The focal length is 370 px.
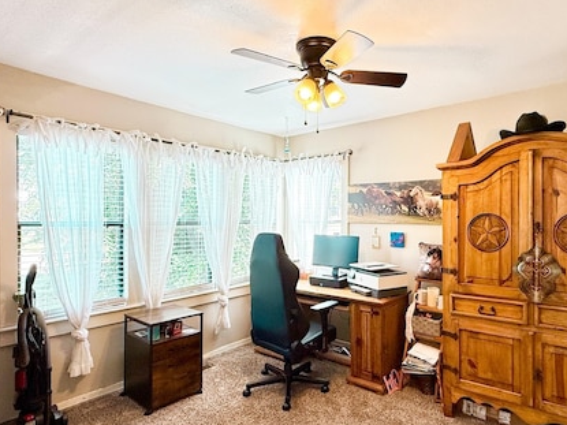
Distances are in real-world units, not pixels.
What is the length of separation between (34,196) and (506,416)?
3.62m

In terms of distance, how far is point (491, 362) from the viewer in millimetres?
2327

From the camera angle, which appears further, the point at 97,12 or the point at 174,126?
the point at 174,126

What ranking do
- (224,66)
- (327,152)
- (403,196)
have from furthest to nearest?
1. (327,152)
2. (403,196)
3. (224,66)

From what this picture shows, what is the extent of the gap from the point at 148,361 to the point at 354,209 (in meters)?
2.33

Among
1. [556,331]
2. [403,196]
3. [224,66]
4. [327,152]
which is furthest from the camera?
[327,152]

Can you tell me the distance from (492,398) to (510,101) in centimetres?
228

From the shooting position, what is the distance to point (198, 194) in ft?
12.3

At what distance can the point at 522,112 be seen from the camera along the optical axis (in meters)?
2.82

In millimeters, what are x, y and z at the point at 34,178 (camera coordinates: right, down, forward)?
(-1722, -237, 2905)

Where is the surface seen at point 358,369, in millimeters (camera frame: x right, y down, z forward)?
(657, 1338, 3099)

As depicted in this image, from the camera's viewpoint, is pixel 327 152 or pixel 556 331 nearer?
pixel 556 331

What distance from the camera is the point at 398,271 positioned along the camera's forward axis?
3.23 m

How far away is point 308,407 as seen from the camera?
2.79m

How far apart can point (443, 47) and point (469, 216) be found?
1.11m

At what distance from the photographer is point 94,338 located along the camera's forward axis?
10.4 feet

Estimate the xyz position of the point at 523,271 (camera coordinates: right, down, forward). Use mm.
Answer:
(1511, 368, 2156)

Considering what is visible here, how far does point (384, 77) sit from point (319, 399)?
7.88 feet

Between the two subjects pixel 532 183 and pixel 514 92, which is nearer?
pixel 532 183

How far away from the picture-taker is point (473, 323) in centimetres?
240

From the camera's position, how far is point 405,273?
3207 mm

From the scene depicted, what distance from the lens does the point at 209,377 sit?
3.39 meters

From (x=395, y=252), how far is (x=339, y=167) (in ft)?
3.65
